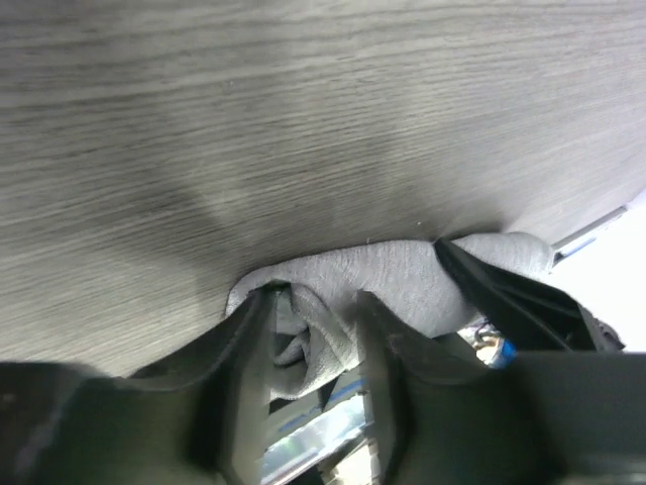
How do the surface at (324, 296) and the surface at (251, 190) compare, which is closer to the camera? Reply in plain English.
Between the surface at (324, 296) and the surface at (251, 190), the lens is nearest to the surface at (251, 190).

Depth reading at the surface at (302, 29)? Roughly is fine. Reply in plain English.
The distance between the lens and the surface at (302, 29) is 8 cm.

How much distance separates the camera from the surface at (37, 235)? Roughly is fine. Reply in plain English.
The camera sees the surface at (37, 235) at a depth of 9 cm.

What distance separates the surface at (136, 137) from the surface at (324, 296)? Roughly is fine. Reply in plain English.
The Euclidean distance from the surface at (136, 137) to the surface at (324, 296) measures 10 cm.

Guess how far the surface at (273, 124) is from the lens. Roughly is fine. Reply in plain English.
In camera coordinates, the surface at (273, 124) has a depth of 10 cm.

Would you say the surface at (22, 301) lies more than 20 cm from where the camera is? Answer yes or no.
No

